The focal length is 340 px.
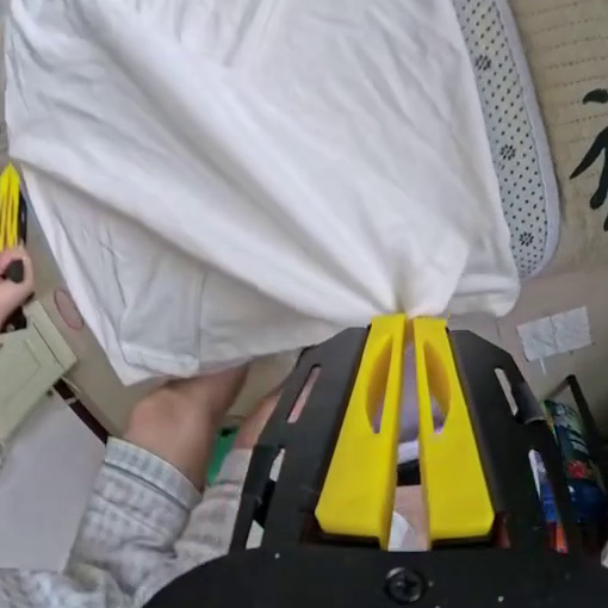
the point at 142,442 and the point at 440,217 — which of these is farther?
the point at 142,442

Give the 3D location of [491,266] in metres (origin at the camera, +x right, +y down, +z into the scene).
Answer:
(0.149, -0.033, 0.241)

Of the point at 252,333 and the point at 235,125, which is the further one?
the point at 252,333

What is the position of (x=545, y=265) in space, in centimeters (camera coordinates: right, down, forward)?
(21.2, -4.0, 24.7)

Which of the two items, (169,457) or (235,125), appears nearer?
(235,125)

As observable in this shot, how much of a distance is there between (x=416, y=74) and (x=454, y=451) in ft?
0.784

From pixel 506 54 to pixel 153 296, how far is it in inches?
16.93

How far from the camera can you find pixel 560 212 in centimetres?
21.1

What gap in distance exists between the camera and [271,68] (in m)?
0.234

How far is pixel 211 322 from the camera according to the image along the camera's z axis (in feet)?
1.312

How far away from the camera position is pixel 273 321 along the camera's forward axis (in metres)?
0.370

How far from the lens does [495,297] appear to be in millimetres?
259

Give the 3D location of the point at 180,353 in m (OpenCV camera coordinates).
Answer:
(-0.167, 0.062, 0.445)

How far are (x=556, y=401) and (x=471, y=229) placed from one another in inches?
42.09

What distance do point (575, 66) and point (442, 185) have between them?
145 millimetres

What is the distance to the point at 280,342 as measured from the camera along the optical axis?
0.385 metres

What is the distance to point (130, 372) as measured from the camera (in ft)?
1.636

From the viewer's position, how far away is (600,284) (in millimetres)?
690

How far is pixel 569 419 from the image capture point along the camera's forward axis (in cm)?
81.2

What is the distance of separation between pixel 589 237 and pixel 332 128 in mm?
236

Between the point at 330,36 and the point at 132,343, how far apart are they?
0.433 metres
